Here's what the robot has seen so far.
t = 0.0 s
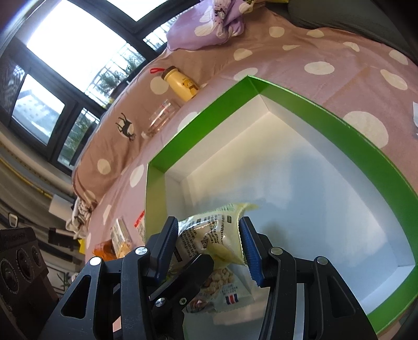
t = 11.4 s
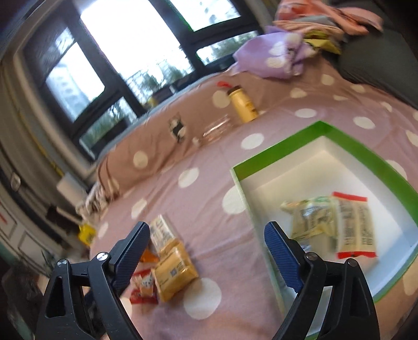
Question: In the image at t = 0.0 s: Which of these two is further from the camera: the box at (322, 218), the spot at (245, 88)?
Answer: Checking the box at (322, 218) against the spot at (245, 88), the farther from the camera turns out to be the spot at (245, 88).

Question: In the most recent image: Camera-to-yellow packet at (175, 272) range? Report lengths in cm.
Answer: The depth of the yellow packet at (175, 272) is 23cm.

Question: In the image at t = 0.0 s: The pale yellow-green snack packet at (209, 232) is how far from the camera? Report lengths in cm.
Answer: The range from the camera to the pale yellow-green snack packet at (209, 232) is 11cm.

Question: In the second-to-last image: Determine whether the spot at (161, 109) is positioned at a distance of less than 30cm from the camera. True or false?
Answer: False.

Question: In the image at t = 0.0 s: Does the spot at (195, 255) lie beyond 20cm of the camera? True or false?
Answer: False.

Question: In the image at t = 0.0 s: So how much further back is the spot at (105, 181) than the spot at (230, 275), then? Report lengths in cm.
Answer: From the viewpoint, the spot at (105, 181) is farther than the spot at (230, 275) by approximately 48cm.

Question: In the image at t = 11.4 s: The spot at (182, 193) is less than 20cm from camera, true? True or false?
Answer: False.

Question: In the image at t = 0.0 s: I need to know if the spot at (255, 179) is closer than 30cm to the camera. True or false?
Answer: True.

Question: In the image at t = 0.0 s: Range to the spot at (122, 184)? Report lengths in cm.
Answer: Looking through the camera, the spot at (122, 184) is about 47cm away.

